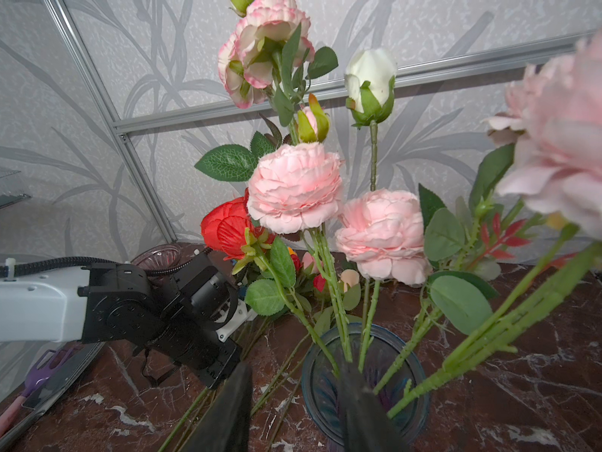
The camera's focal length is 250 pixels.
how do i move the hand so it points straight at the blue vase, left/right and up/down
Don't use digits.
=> Right: three centimetres; down: thirteen centimetres.
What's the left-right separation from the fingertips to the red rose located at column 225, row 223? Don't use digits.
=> Left: six centimetres.
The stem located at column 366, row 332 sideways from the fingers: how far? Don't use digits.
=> Right: seven centimetres.
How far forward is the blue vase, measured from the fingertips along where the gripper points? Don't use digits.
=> Nine centimetres.
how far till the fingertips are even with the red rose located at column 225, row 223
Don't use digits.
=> Sixteen centimetres.
